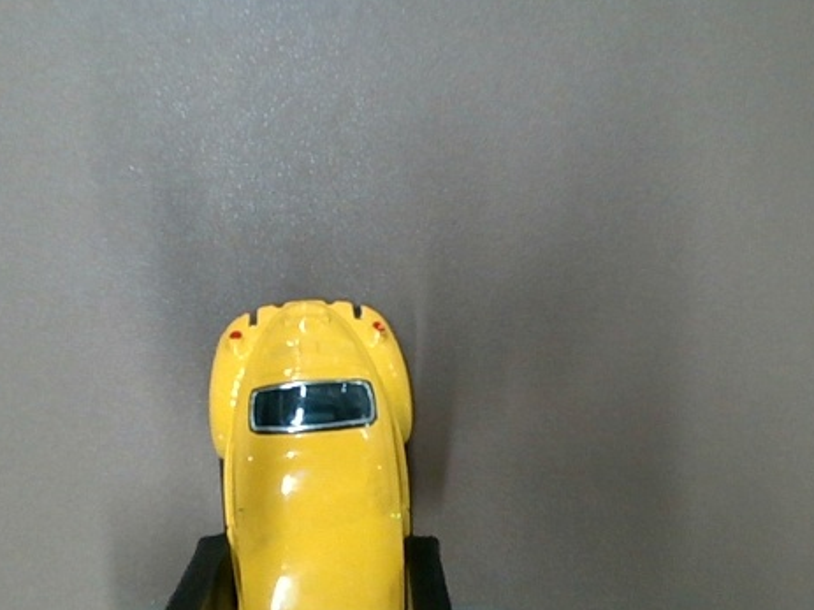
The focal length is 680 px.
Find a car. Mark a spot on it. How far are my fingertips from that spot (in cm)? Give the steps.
Where the fingertips would meet: at (319, 568), depth ~ 16.4 cm
Car: at (312, 387), depth ~ 15.0 cm
Ahead = object depth - fingertip depth = 15.0 - 16.4 = -1.4 cm
Right of the fingertips ~ -0.1 cm
Down from the fingertips ~ -4.5 cm
Distance = sqrt(ahead**2 + right**2 + down**2) = sqrt((-1.4)**2 + (-0.1)**2 + (-4.5)**2) = 4.7 cm
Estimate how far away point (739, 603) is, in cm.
18.1
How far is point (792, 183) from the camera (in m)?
0.171
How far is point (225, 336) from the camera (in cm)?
16.0
